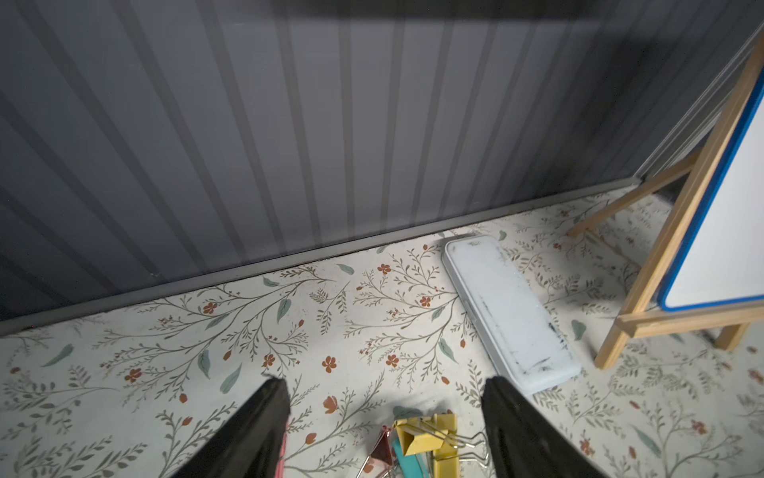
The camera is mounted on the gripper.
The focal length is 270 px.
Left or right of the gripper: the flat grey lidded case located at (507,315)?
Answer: Right, I think.
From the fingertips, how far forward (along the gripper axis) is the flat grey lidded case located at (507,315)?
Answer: Looks like 0.193 meters.
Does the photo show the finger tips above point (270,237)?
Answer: No.
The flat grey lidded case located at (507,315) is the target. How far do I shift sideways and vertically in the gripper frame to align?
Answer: Shift 0.156 meters right and 0.141 meters down.
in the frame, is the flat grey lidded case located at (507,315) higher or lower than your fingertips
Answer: In the frame, the flat grey lidded case located at (507,315) appears higher than the fingertips.
